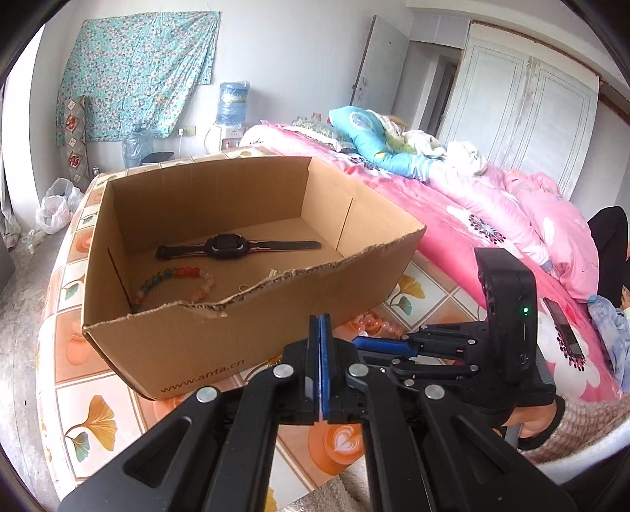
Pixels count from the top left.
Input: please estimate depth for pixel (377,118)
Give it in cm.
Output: about 89.2 centimeters
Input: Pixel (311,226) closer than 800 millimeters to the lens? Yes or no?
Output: yes
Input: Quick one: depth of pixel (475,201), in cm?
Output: about 60.2 centimeters
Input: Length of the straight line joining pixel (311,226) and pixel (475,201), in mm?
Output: about 546 millimeters
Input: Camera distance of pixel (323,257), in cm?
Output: about 34.8 centimeters
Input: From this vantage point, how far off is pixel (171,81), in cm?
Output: about 125.1 centimeters
